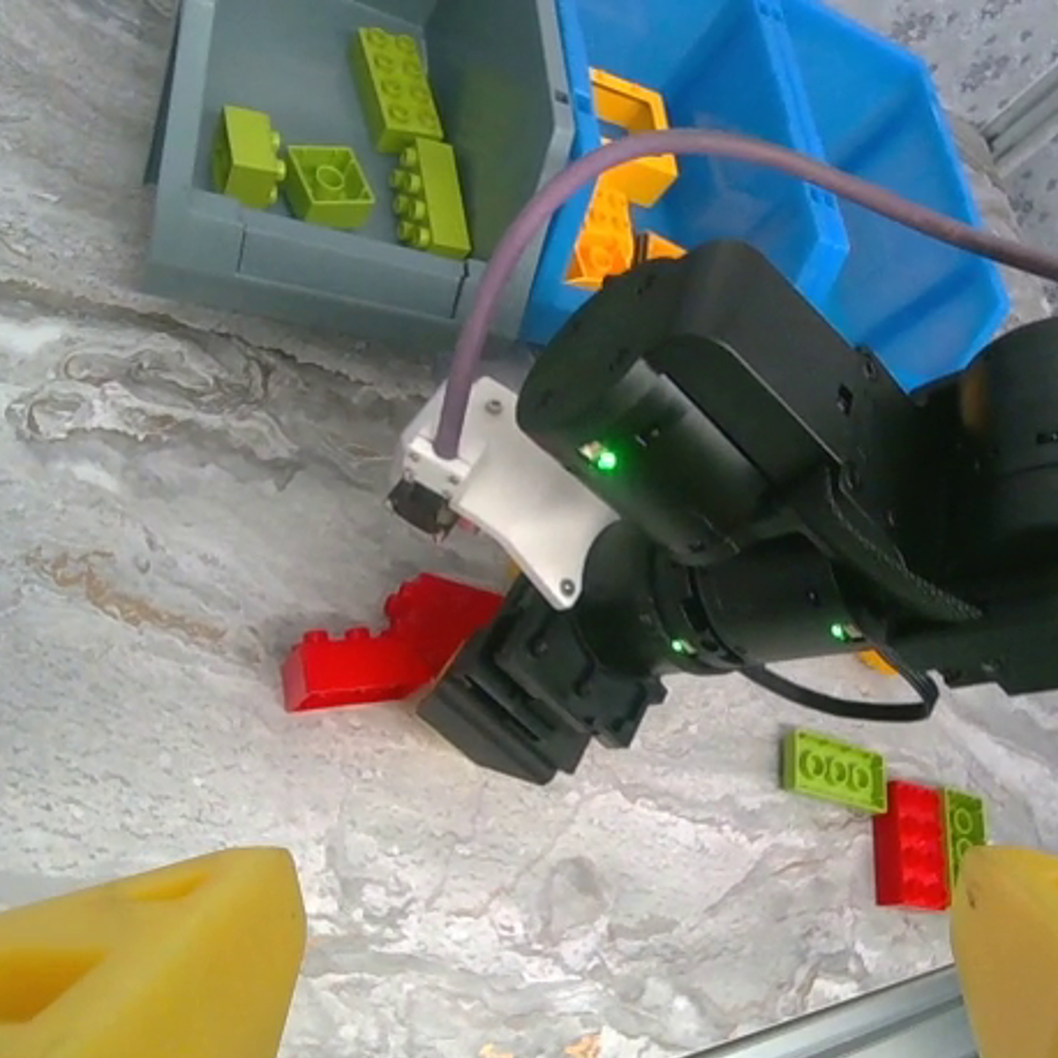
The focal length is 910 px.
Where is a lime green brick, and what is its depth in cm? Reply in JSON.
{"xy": [389, 75], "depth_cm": 46.5}
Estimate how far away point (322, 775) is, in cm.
34.4
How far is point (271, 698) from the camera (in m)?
0.345
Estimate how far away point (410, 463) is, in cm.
28.8
